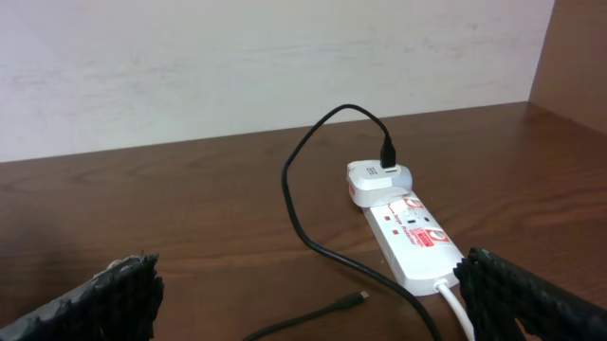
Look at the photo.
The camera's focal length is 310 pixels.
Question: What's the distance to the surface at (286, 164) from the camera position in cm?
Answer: 49.5

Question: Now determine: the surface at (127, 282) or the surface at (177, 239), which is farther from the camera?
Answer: surface at (177, 239)

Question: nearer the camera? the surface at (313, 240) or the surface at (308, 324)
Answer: surface at (308, 324)

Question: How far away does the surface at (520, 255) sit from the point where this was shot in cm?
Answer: 30.6

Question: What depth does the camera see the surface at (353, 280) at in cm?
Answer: 29.6

